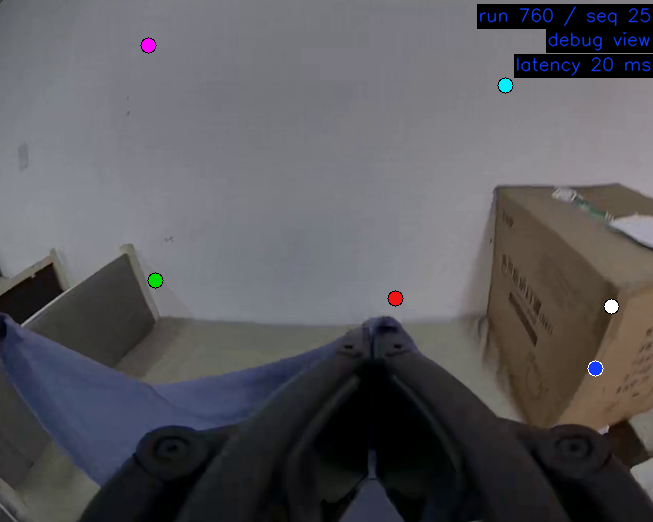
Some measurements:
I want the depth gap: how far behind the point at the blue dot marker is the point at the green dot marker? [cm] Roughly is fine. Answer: Approximately 91 centimetres.
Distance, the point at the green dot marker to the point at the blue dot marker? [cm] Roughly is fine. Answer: ~160 centimetres
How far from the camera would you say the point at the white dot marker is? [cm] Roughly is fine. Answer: Somewhere near 31 centimetres.
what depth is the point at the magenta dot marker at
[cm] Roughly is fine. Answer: Estimated at 78 centimetres.
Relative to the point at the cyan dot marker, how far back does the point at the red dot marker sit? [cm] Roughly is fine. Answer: The point at the red dot marker sits 42 centimetres further back.
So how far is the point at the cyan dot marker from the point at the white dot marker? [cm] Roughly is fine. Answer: The distance is about 72 centimetres.
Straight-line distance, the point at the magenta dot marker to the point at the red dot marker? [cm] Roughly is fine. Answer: About 139 centimetres.
